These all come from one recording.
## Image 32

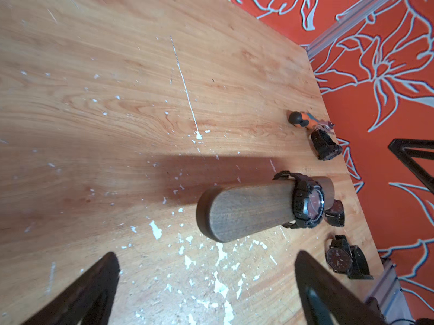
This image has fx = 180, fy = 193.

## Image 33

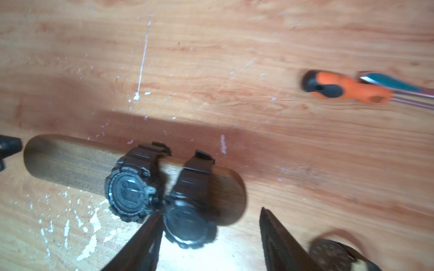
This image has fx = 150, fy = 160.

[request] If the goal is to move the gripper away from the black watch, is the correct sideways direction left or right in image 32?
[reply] left
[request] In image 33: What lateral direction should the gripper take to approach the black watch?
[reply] left
